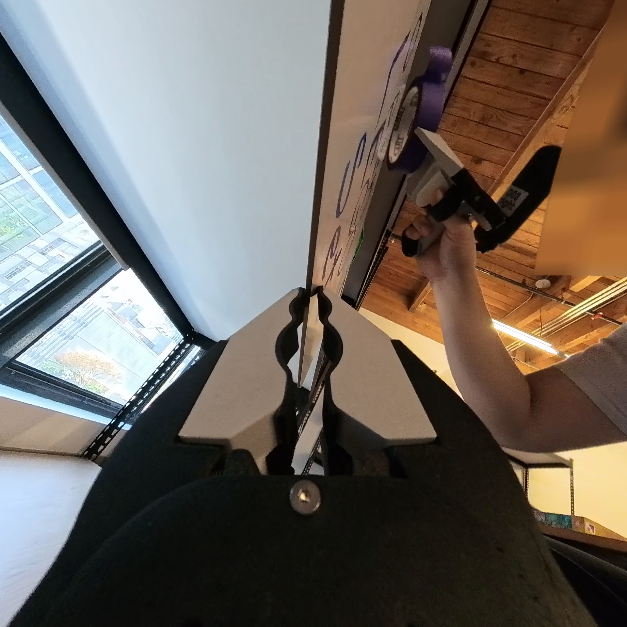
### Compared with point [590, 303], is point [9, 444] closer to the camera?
Yes

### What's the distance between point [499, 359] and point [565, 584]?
Around 34.2 cm

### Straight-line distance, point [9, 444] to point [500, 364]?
Around 109.2 cm

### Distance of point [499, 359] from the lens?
Around 32.6 cm

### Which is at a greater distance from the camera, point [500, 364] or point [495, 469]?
Point [500, 364]

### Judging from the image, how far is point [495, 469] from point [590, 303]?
Around 363.1 cm

